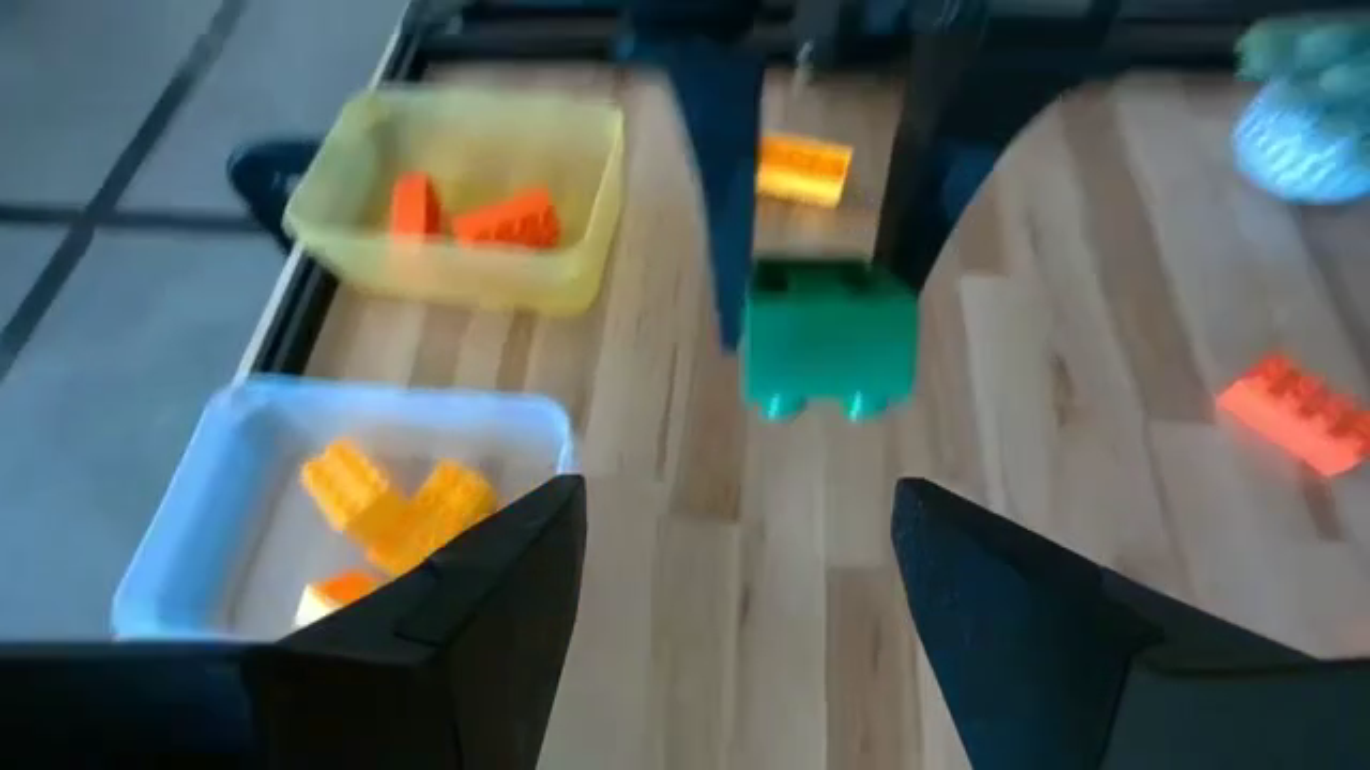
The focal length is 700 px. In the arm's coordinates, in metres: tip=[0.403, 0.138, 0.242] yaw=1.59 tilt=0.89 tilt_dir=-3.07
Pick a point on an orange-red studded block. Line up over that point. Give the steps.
Orange-red studded block: at (1276, 398)
Going straight down, the gripper lands at: (751, 708)
Error right in the picture: about 0.294 m
Error up in the picture: about 0.149 m
Picture right, in the arm's axes = (cos(yaw), sin(yaw)) = (cos(1.59), sin(1.59)) = (-0.019, 1.000)
Picture up, in the arm's axes = (-sin(yaw), cos(yaw)) = (-1.000, -0.019)
Move = error right * picture right + error up * picture up = 0.294 * (-0.019, 1.000) + 0.149 * (-1.000, -0.019) = (-0.155, 0.291) m
Target = tip + move = (0.403, 0.138) + (-0.155, 0.291) = (0.248, 0.429) m
Length of the move = sqrt((-0.155)^2 + 0.291^2) = 0.330 m
Lined up before the move (within 0.02 m)? 0.330 >= 0.02, so no
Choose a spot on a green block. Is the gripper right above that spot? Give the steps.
Green block: at (829, 324)
Going straight down, the gripper lands at: (751, 708)
Error right in the picture: about 0.020 m
Error up in the picture: about 0.052 m
Picture right, in the arm's axes = (cos(yaw), sin(yaw)) = (cos(1.59), sin(1.59)) = (-0.019, 1.000)
Picture up, in the arm's axes = (-sin(yaw), cos(yaw)) = (-1.000, -0.019)
Move = error right * picture right + error up * picture up = 0.020 * (-0.019, 1.000) + 0.052 * (-1.000, -0.019) = (-0.052, 0.019) m
Target = tip + move = (0.403, 0.138) + (-0.052, 0.019) = (0.351, 0.157) m
Length of the move = sqrt((-0.052)^2 + 0.019^2) = 0.055 m
Lined up (within 0.02 m)? 0.055 >= 0.02, so no
